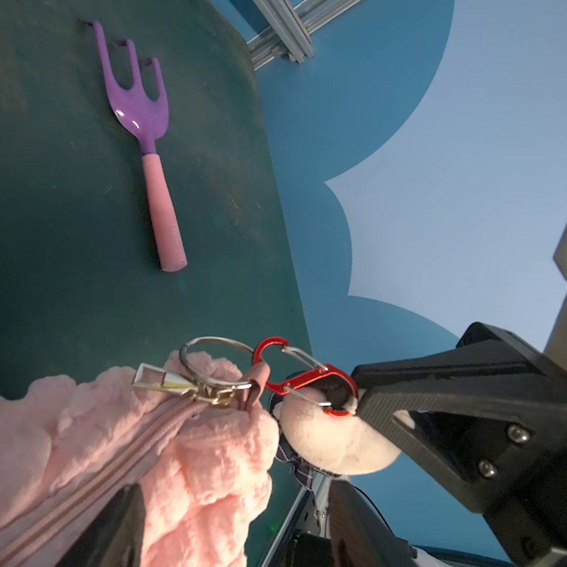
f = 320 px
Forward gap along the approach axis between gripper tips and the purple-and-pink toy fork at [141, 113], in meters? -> 0.265 meters in the pointing direction.
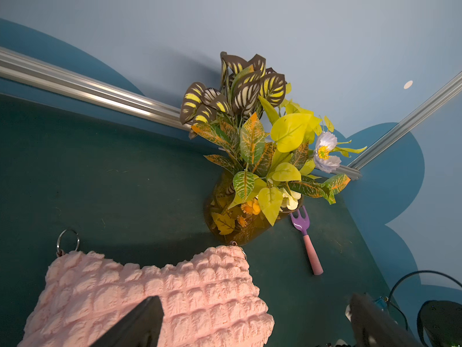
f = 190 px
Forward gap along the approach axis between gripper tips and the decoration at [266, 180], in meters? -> 0.196 meters in the pointing direction.
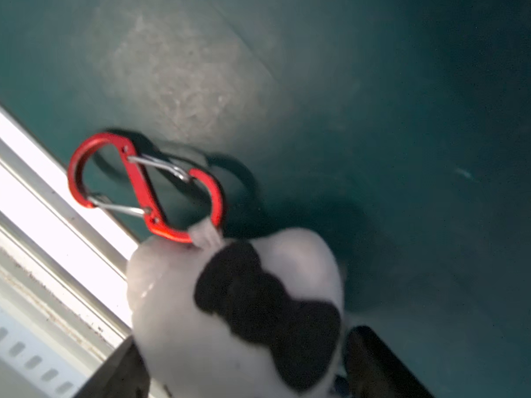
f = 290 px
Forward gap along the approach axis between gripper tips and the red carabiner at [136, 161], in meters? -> 0.023 meters in the pointing direction.
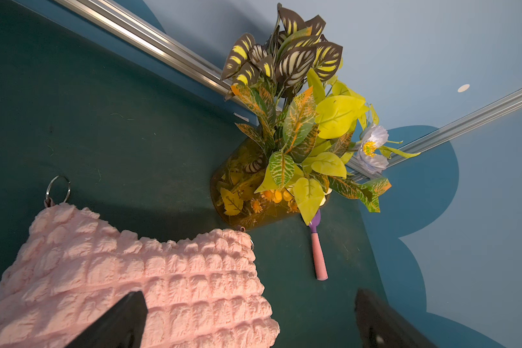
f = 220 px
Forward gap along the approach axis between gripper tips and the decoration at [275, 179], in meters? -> 0.128 meters in the pointing direction.
